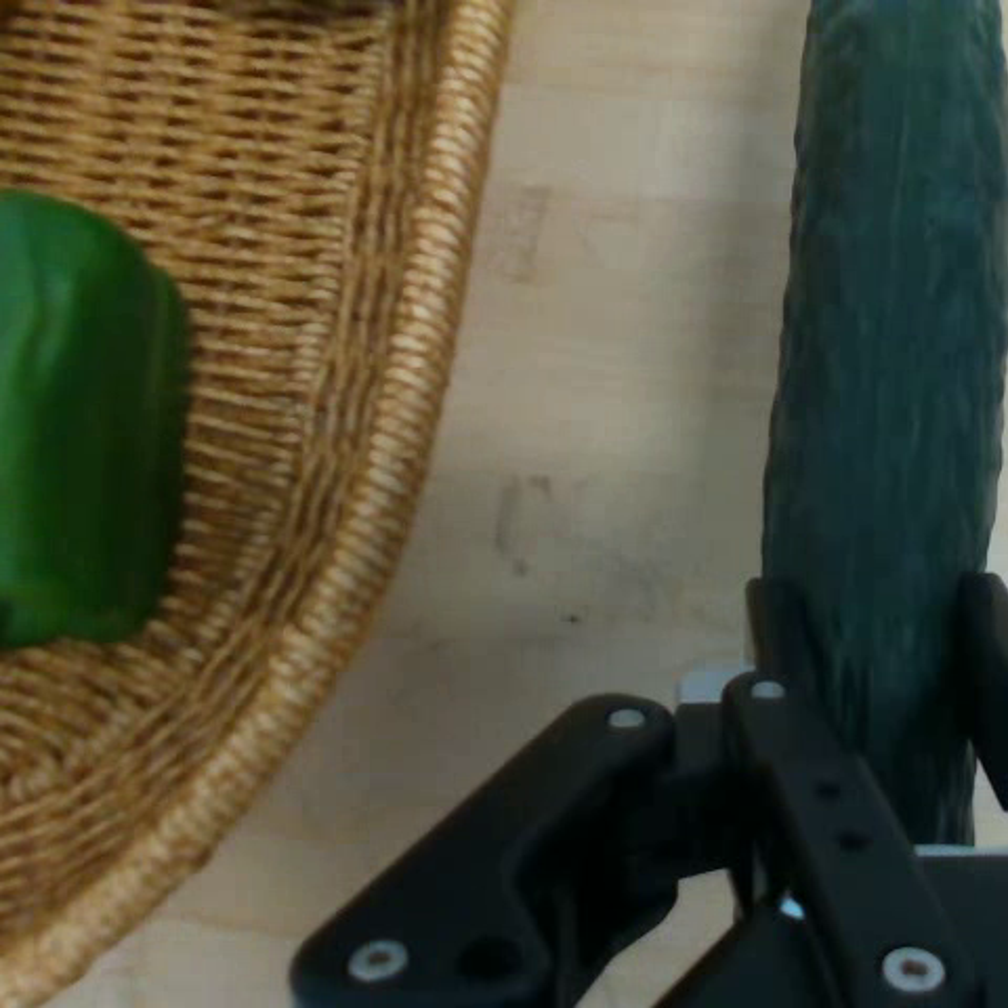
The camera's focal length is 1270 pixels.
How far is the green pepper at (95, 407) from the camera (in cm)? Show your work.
Actual span ≈ 8.0 cm
Opposite edges: (95, 215), (95, 641)
Span in pixels = 641 − 215 = 426 px
Depth = focal length × actual span ÷ span in pixels = 1270 × 8.0 ÷ 426 = 23.8 cm
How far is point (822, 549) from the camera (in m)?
0.191
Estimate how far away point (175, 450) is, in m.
0.268
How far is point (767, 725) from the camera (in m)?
0.137
